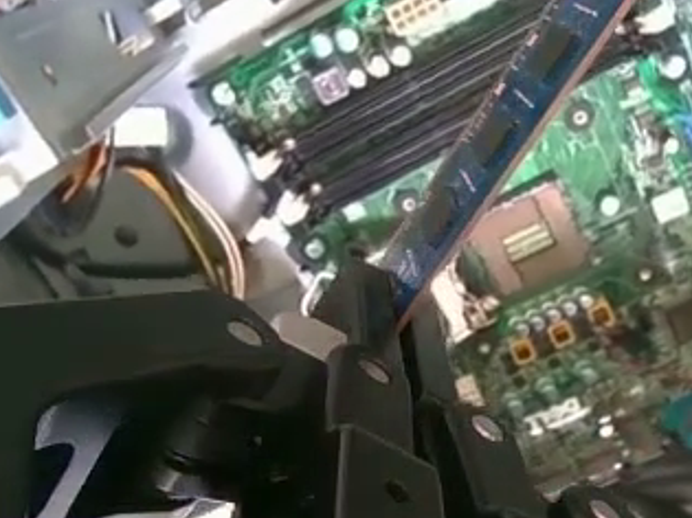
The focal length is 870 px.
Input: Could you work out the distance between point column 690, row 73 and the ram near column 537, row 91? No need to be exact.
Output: 22cm
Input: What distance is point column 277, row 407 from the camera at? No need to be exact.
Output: 11cm
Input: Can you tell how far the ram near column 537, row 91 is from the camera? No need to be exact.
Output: 14cm
